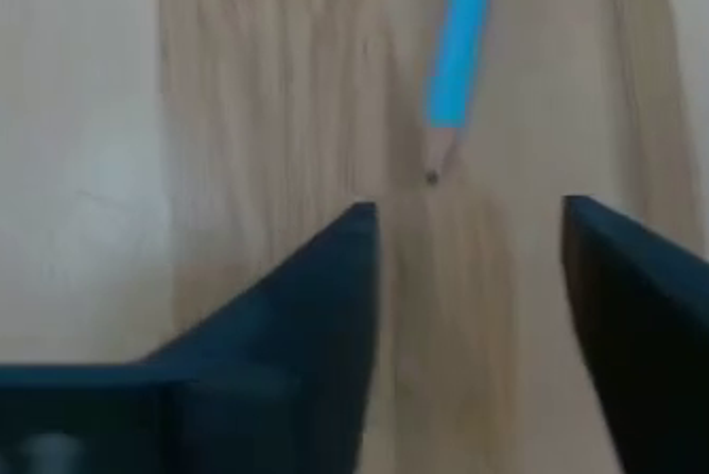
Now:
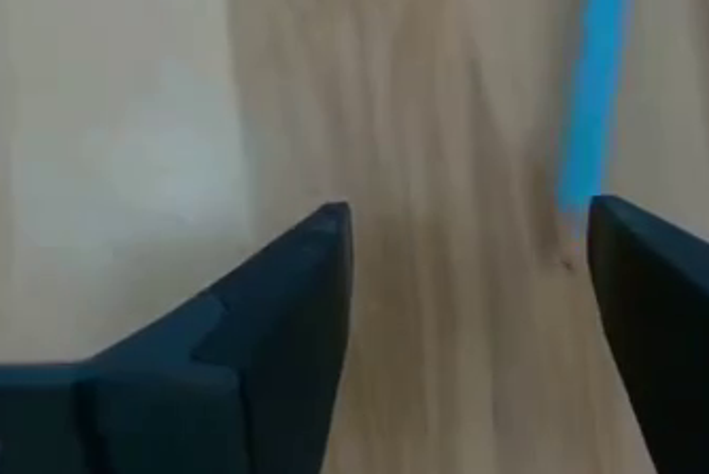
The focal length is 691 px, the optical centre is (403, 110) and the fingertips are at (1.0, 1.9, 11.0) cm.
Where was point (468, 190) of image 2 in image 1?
[380, 175]
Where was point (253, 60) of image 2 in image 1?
[179, 54]
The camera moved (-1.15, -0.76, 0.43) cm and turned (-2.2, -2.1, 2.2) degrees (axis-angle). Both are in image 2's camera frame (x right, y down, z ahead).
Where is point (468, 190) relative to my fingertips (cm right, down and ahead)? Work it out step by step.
Match in image 1: (380, 175)
Lens distortion: small
Corrected for the turn = (380, 175) rotated by (2.2, 2.1, -2.2) degrees = (407, 149)
Parallax in x = 407 - 468 = -61 px
Pixels from centre = 407 - 403 = 4 px
Depth = (focal length * move right - pixels from centre * move ahead) / parallax = (691 * (-1.15) - 4 * 0.43) / (-61) = (-794.65 - 1.72) / (-61) = -796.37 / (-61) = 13.1 cm
Right of the camera = (x - centre x) * depth / focal length = (468 - 403) * 13.1 / 691 = 1.2 cm
Down from the camera = (y - centre y) * depth / focal length = (190 - 110) * 13.1 / 691 = 1.5 cm
From the fingertips = (right, down, depth) - fingertips = (1.2, 1.5, 13.1) - (1.0, 1.9, 11.0) = (0.2, -0.4, 2.1) cm
Between the fingers? no
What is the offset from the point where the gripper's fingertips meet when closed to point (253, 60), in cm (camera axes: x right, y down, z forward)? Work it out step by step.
Match in image 1: (179, 54)
Lens distortion: small
Corrected for the turn = (179, 54) rotated by (2.2, 2.1, -2.2) degrees = (203, 36)
Parallax in x = 203 - 253 = -50 px
Pixels from centre = 203 - 403 = -200 px
Depth = (focal length * move right - pixels from centre * move ahead) / parallax = (691 * (-1.15) - (-200) * 0.43) / (-50) = (-794.65 - (-86)) / (-50) = -708.65 / (-50) = 14.2 cm
Right of the camera = (x - centre x) * depth / focal length = (253 - 403) * 14.2 / 691 = -3.1 cm
Down from the camera = (y - centre y) * depth / focal length = (60 - 110) * 14.2 / 691 = -1.0 cm
From the fingertips = (right, down, depth) - fingertips = (-3.1, -1.0, 14.2) - (1.0, 1.9, 11.0) = (-4.1, -2.9, 3.2) cm
Between the fingers? no
